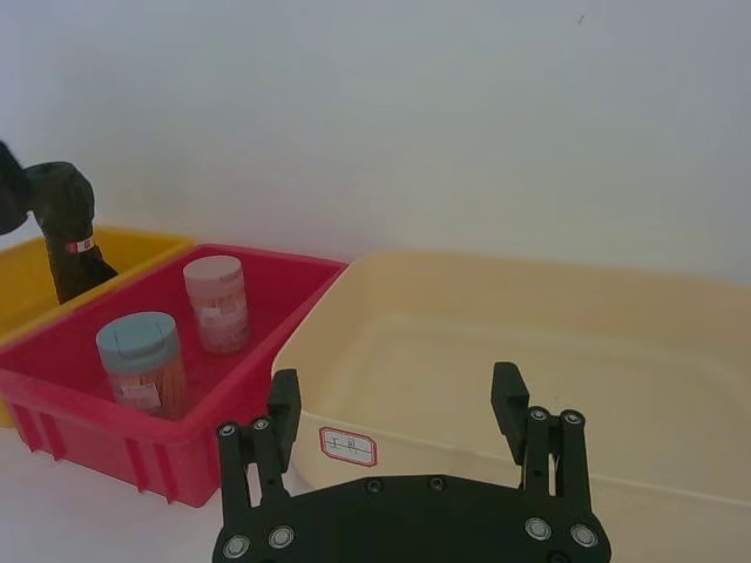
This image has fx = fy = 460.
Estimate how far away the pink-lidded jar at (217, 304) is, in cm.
42.2
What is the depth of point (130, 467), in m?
0.275
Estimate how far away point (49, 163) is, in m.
0.423
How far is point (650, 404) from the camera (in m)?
0.369
